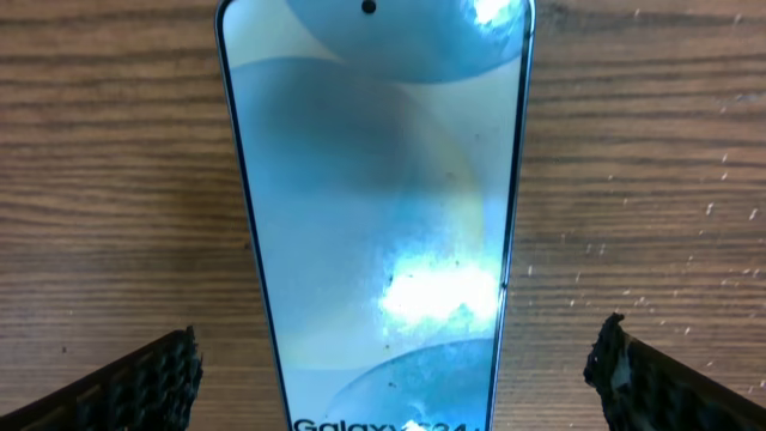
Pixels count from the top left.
jaw tips to the phone located at (376, 87) forward along the gripper's axis	2.8cm
shift to point the fingers at the phone located at (376, 87)	0.1cm to the left, 5.8cm up
